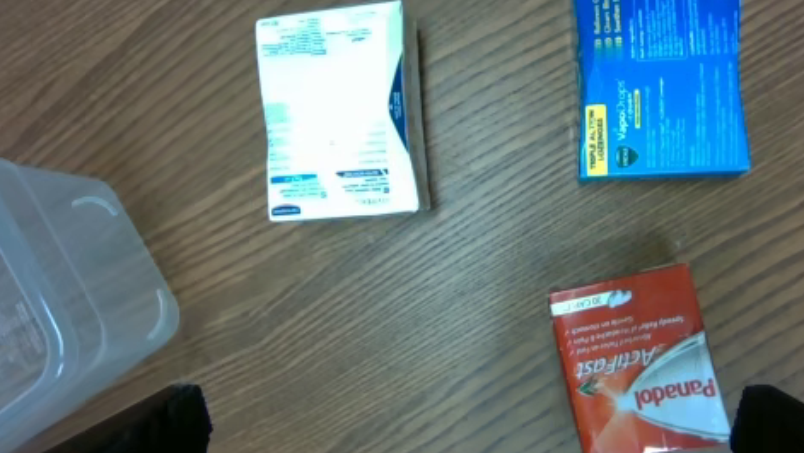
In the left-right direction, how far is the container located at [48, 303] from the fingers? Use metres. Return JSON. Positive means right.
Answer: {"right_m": -0.180}
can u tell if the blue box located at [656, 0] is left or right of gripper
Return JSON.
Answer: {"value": "right"}
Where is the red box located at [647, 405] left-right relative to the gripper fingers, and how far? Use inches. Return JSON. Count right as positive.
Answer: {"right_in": 3.5}
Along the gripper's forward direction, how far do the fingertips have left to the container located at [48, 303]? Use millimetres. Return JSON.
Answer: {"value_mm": 127}
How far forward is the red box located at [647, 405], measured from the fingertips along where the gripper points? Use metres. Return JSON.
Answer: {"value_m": 0.134}
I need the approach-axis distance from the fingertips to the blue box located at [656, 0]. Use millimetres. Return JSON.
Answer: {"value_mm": 221}
